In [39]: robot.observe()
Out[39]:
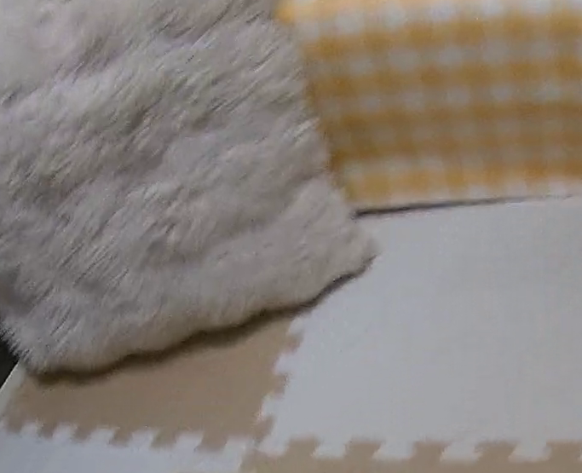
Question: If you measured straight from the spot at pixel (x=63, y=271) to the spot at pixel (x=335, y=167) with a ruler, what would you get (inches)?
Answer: about 11.0 inches

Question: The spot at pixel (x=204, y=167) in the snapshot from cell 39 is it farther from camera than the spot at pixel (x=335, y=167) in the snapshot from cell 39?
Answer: no

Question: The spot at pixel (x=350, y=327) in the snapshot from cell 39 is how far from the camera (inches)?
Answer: about 20.8 inches

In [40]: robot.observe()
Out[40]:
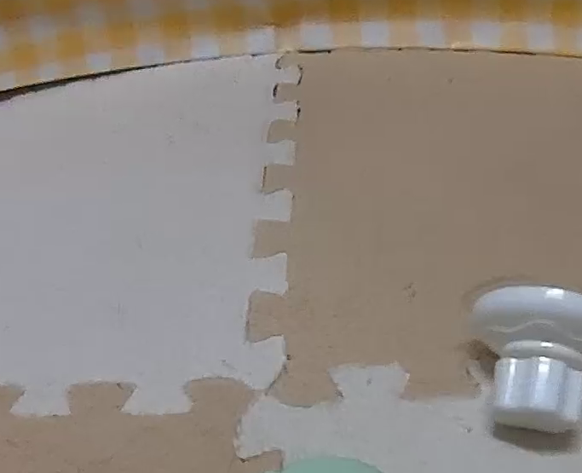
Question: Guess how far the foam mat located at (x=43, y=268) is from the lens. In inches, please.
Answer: about 11.2 inches

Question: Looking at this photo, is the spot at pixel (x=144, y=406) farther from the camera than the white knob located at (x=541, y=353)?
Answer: yes

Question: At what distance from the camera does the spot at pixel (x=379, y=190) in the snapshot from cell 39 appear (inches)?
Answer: about 25.1 inches

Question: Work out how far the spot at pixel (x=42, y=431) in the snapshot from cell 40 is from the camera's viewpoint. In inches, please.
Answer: about 8.2 inches

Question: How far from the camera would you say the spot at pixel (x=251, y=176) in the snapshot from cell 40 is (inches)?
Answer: about 12.6 inches

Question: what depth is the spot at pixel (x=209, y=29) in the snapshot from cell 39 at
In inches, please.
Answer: about 18.8 inches

